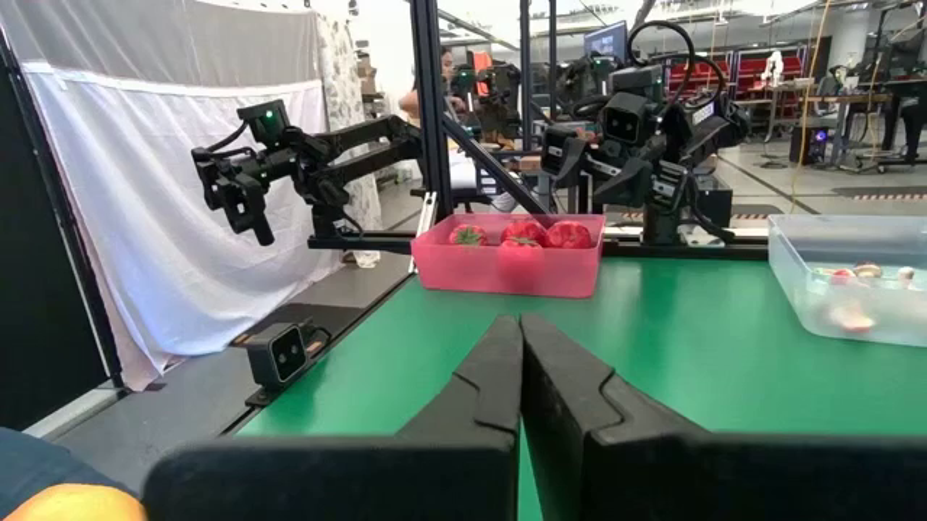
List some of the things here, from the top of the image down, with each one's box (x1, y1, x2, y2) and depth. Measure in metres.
- white curtain: [317, 14, 382, 268], 3.675 m
- white curtain: [25, 62, 337, 369], 2.453 m
- black camera: [600, 93, 656, 146], 0.564 m
- pink plastic bin: [411, 214, 605, 298], 0.606 m
- clear plastic bin: [769, 216, 927, 346], 0.680 m
- red tomato: [546, 220, 592, 249], 0.699 m
- red tomato: [501, 220, 546, 246], 0.723 m
- red tomato: [449, 224, 488, 246], 0.696 m
- red tomato: [498, 237, 543, 292], 0.613 m
- black camera: [230, 317, 330, 391], 0.436 m

